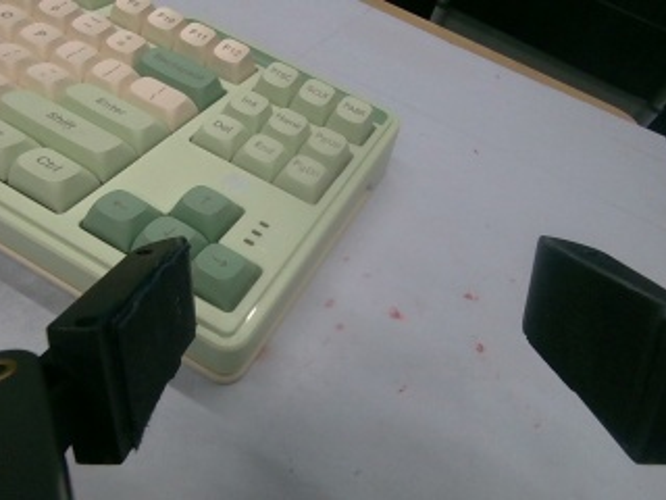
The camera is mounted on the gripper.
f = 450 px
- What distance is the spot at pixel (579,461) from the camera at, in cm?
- 16.3 cm, roughly.
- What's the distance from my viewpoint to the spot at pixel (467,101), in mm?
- It's roughly 338 mm from the lens.
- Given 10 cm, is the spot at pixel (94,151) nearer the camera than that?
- no
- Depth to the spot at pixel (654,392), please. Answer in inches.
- Somewhere near 2.7 in.
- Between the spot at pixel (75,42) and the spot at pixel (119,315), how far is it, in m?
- I'd say 0.177 m.
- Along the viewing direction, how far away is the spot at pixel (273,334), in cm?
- About 16.1 cm.
